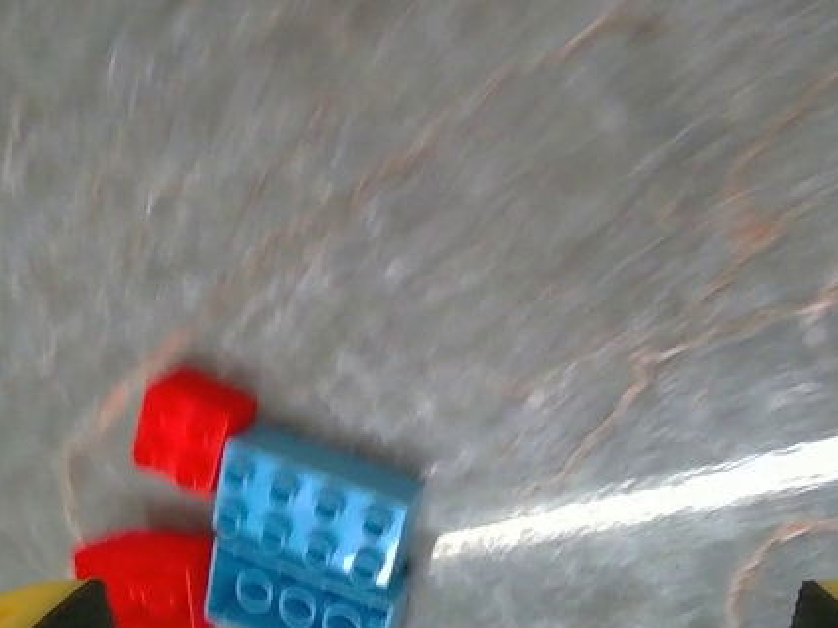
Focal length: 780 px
Input: Suppose the light blue brick seen at (327, 510) is pushed on its right side, camera view. Does it slide toward the red lego seen at (190, 411)?
Output: yes
Input: With a horizontal ruler's zero at the left edge of the photo, which has the larger reading, the red lego seen at (190, 411) or the light blue brick seen at (327, 510)?
Output: the light blue brick
